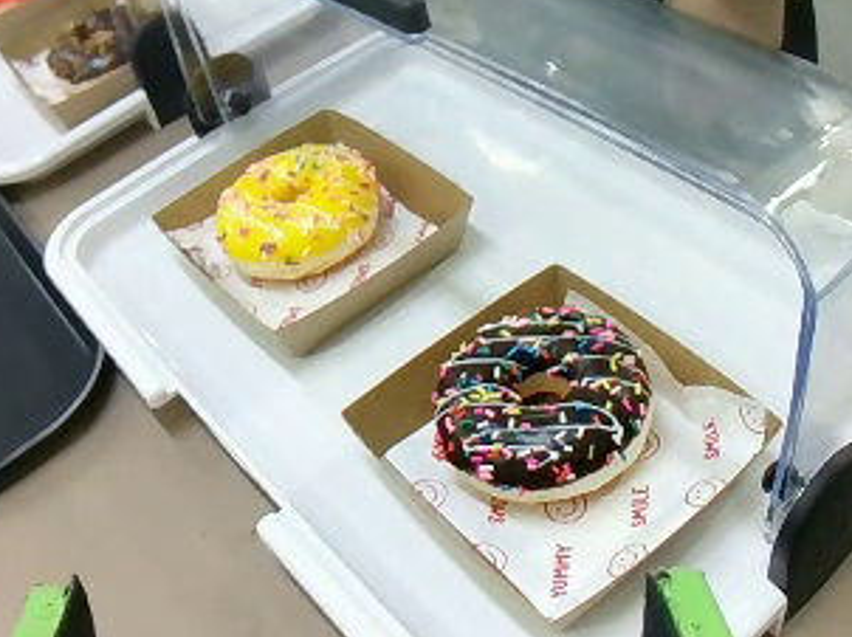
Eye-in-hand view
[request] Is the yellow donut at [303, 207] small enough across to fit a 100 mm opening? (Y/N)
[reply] Y
